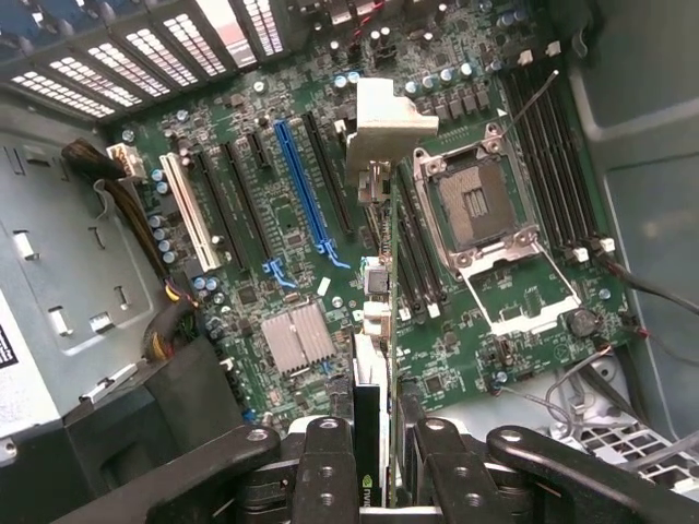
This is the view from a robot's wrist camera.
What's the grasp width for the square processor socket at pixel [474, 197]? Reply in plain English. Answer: My estimate is 0.049 meters.
